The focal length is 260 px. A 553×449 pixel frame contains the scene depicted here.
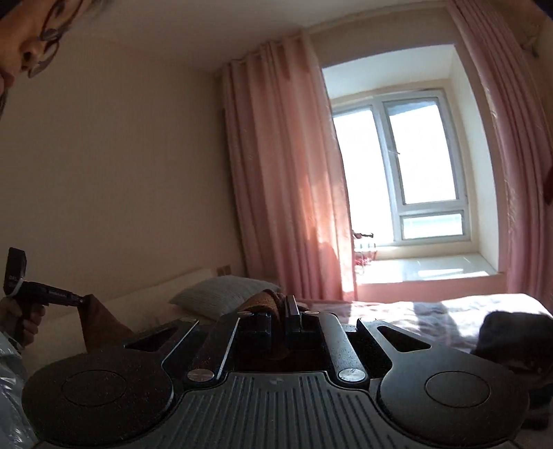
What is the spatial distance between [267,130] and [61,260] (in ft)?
6.001

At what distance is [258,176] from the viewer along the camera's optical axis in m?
2.186

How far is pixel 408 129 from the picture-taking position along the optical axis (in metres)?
2.212

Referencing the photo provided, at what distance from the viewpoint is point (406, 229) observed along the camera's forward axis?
239.1cm

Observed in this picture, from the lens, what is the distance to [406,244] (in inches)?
93.30

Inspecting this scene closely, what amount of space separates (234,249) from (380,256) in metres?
1.439

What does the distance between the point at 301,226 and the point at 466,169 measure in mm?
1788

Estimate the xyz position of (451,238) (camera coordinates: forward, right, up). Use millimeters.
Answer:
(2117, 1729, 15)

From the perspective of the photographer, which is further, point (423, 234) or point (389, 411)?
point (423, 234)

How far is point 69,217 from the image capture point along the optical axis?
111.6cm

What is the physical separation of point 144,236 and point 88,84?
1.185 meters

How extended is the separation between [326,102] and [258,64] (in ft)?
2.643

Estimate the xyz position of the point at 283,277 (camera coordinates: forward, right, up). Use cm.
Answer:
(216.2, 6.2, -32.1)

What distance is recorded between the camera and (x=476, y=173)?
5.816ft

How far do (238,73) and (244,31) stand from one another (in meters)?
0.464

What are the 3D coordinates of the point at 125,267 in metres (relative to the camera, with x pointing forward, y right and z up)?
(1.421, -0.952, -0.172)

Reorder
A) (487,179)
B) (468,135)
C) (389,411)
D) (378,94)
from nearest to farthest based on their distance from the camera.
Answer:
(389,411) → (487,179) → (468,135) → (378,94)

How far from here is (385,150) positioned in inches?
91.56

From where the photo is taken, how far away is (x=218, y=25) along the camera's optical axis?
60.31 inches

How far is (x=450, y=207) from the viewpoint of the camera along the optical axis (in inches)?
83.34

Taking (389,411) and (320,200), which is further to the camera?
(320,200)

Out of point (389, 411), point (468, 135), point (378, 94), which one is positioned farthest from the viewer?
point (378, 94)
